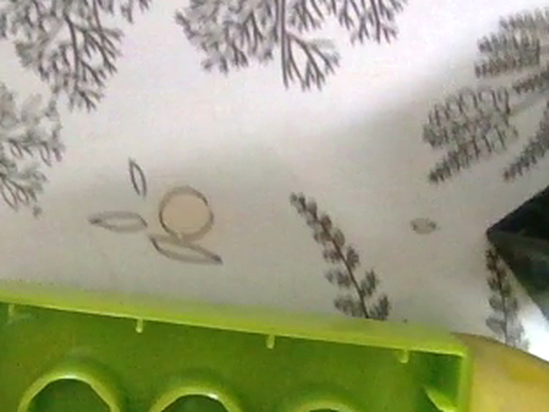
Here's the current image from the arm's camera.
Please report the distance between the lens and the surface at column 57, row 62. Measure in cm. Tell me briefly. 9.5 cm from the camera.
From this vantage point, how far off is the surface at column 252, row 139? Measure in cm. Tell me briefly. Looks like 9.8 cm.
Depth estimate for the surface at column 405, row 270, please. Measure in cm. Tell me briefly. 10.1 cm, roughly.
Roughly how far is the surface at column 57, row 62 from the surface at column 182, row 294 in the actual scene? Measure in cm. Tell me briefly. Just about 3.8 cm.
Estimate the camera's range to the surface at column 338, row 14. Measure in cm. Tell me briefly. 9.8 cm from the camera.
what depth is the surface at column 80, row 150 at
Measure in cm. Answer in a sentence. I'd estimate 9.6 cm.
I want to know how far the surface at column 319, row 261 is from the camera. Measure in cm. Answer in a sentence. It's about 10.0 cm away.
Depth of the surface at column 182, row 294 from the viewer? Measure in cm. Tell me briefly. 9.8 cm, roughly.
